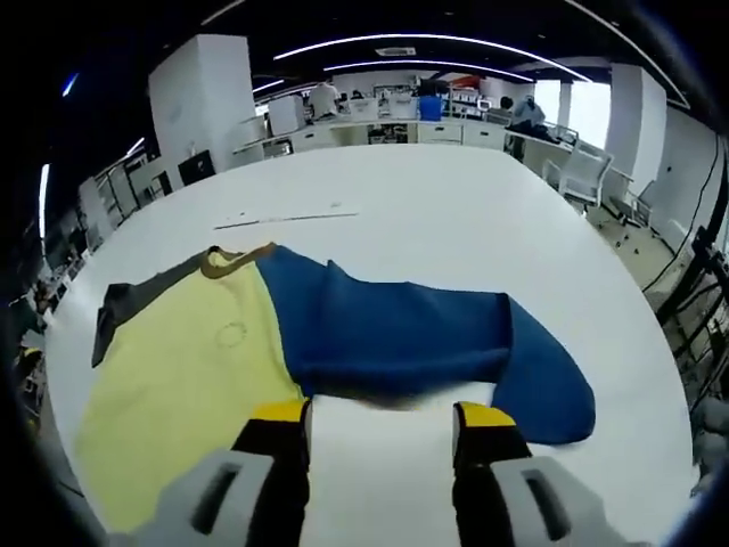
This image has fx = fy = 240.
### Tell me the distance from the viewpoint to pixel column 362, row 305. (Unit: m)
It's about 0.205m away.

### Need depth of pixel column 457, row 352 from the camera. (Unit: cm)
Roughly 16.6cm.

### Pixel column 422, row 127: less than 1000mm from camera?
No

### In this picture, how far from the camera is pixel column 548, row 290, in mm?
Maybe 209mm.

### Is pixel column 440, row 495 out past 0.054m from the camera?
Yes

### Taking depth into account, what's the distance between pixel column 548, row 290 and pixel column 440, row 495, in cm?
Approximately 21.7cm.

